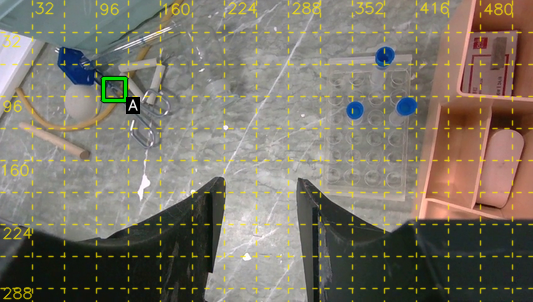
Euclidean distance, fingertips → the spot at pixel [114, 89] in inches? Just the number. 13.7
